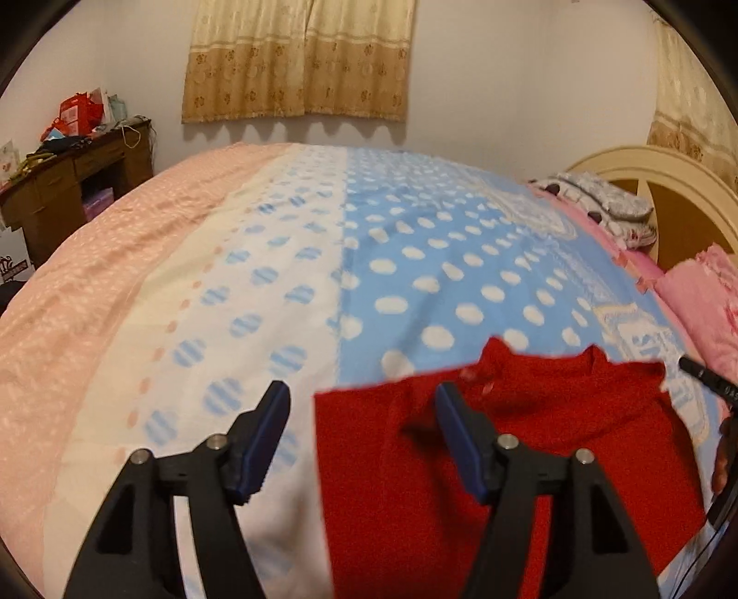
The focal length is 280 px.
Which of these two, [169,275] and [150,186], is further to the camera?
[150,186]

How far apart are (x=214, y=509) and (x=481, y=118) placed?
222.8cm

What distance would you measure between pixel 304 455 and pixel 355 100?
1906mm

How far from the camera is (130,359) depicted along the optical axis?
18.6 cm

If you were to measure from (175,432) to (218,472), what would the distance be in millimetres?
136

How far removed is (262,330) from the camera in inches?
9.19

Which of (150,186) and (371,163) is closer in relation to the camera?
(150,186)

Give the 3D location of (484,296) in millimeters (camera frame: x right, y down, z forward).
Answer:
(144, -21, 307)

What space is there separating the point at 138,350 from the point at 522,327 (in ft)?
1.264

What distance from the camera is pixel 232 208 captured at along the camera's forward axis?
41.1 centimetres

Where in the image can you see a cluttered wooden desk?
(69, 184)

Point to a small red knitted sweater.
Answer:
(530, 442)

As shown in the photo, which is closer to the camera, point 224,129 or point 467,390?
point 467,390

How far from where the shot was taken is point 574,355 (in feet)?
0.815

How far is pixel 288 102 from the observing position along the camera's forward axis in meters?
1.348

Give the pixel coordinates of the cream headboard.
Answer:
(669,184)

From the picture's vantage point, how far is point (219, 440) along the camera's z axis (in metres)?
0.071

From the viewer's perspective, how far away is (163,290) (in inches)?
9.92

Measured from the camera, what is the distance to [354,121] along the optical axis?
1.553 m

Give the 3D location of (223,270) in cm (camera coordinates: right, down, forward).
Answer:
(-15.3, -5.0, 28.9)

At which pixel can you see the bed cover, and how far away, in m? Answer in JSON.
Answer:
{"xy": [415, 276], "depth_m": 0.318}
